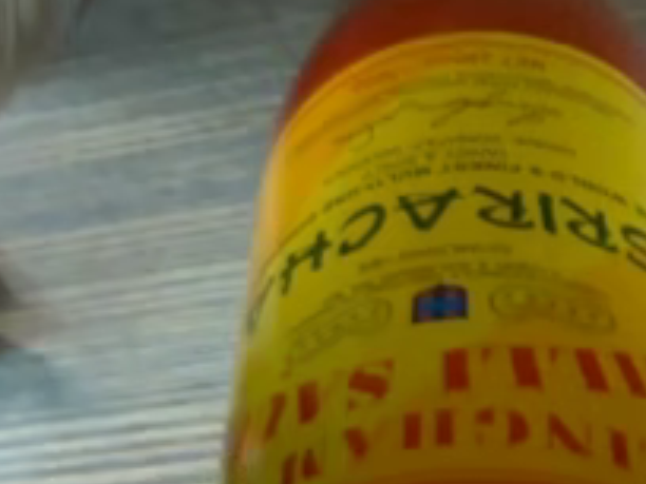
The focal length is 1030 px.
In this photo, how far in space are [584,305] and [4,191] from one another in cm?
14.0

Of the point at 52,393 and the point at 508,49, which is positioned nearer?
the point at 508,49

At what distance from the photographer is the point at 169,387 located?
22.7 cm

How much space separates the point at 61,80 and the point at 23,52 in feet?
0.137

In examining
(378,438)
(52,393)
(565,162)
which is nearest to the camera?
(378,438)

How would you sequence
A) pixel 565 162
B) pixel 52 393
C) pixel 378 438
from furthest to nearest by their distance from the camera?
pixel 52 393 > pixel 565 162 > pixel 378 438

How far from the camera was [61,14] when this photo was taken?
16.3cm

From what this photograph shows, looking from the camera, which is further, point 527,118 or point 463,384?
point 527,118

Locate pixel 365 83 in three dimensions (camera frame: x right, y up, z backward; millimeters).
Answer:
(6, 20, -129)

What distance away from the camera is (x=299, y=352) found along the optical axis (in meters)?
0.101

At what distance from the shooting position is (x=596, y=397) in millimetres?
88

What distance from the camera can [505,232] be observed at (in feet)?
0.332

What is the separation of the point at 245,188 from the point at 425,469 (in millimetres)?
120

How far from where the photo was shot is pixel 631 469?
3.30 inches

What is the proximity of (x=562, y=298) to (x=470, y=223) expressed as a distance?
13 mm

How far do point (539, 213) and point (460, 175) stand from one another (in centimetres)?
1.0

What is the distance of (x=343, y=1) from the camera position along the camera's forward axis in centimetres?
17.6

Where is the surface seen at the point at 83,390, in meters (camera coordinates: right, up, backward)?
(-0.051, -0.032, -0.230)

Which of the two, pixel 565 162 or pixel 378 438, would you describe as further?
pixel 565 162

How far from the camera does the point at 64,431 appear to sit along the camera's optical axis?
23.8 cm

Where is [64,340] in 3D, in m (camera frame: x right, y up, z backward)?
(-0.053, -0.020, -0.223)

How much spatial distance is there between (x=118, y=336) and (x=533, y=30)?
12.4cm

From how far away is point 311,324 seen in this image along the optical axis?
102 millimetres
